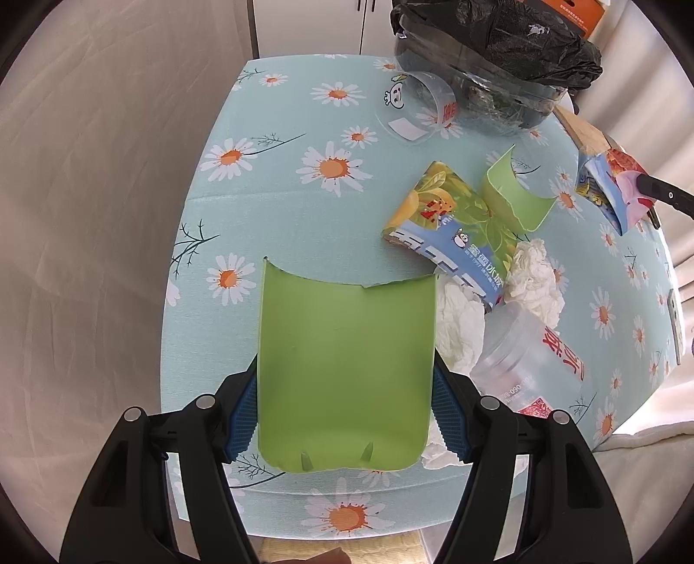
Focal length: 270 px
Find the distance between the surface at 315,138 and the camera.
0.241 m

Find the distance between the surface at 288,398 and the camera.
0.094 m

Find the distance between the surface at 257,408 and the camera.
0.088 m

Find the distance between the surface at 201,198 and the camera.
0.210 m

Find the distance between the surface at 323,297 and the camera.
0.111 m

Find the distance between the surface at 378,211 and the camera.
0.216 m

